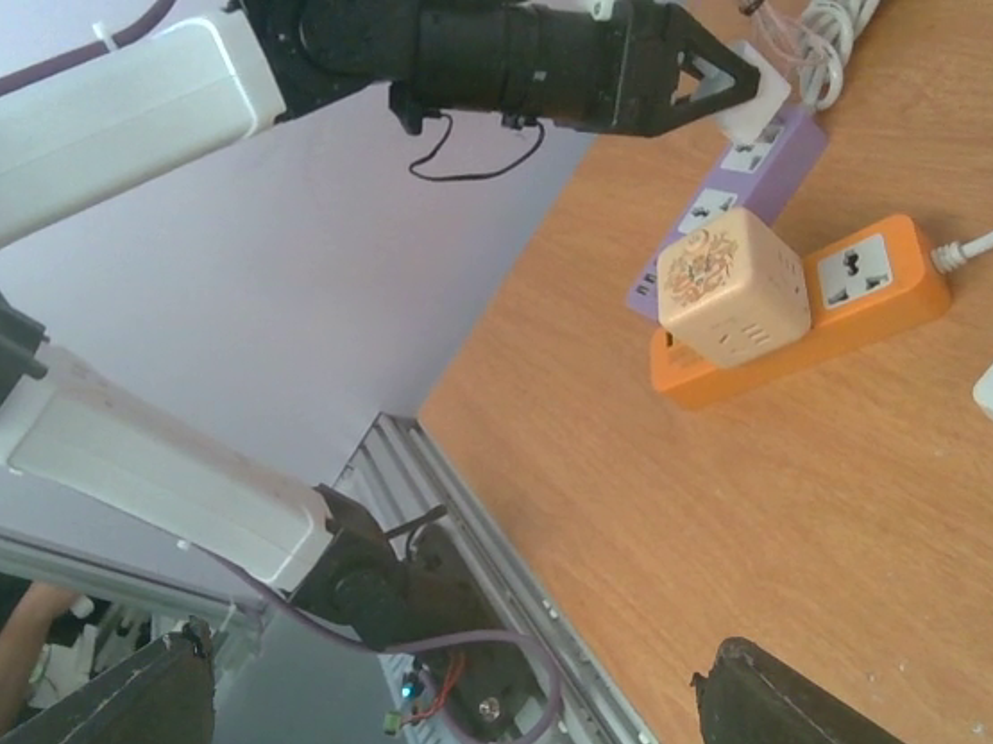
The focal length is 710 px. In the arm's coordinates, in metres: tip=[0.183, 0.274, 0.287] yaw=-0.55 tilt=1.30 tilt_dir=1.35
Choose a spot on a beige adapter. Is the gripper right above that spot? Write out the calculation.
Beige adapter: at (730, 287)
Going straight down, the gripper lands: right of the picture
Gap right in the picture: about -0.009 m
Gap up in the picture: about 0.234 m
Picture right, in the arm's axes = (cos(yaw), sin(yaw)) = (cos(-0.55), sin(-0.55)) = (0.853, -0.523)
Picture up, in the arm's axes = (-sin(yaw), cos(yaw)) = (0.523, 0.853)
Move = gap right * picture right + gap up * picture up = -0.009 * (0.853, -0.523) + 0.234 * (0.523, 0.853) = (0.115, 0.204) m
Target = tip + move = (0.183, 0.274) + (0.115, 0.204) = (0.298, 0.478) m
Length of the move = sqrt(0.115^2 + 0.204^2) = 0.234 m
Lined up (within 0.02 m)? 0.234 >= 0.02, so no
